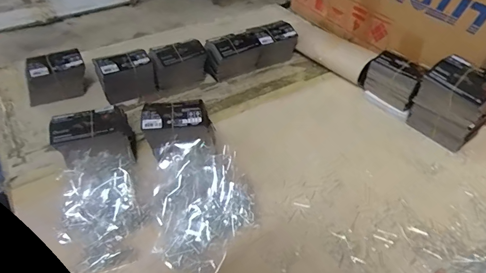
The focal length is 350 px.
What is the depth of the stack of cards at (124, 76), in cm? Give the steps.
Endpoints: (99, 82), (154, 68)
Real size ≈ 11.3 cm
Size in pixels = √((154 - 99)² + (82 - 68)²) = 57 px
Depth = focal length · real size / size in pixels = 350 · 11.3 / 57 = 69.4 cm
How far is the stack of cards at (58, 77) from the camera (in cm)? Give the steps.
Endpoints: (26, 81), (85, 69)
Real size ≈ 12.0 cm
Size in pixels = √((85 - 26)² + (81 - 69)²) = 60 px
Depth = focal length · real size / size in pixels = 350 · 12.0 / 60 = 70.0 cm
